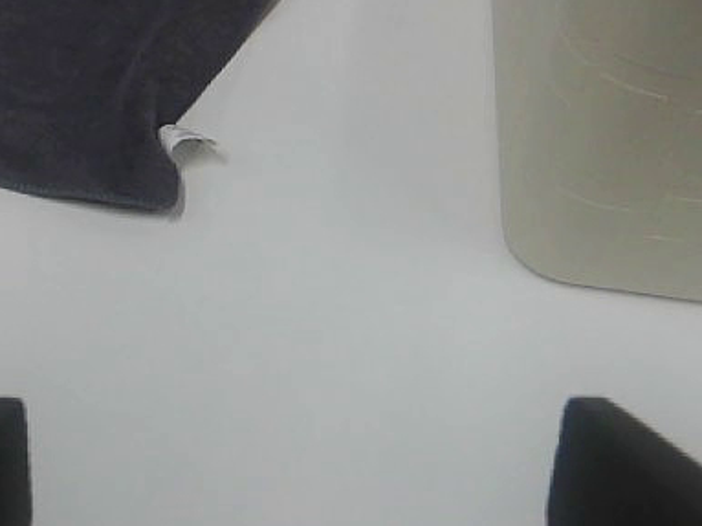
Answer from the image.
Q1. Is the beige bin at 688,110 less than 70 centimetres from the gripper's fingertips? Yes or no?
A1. Yes.

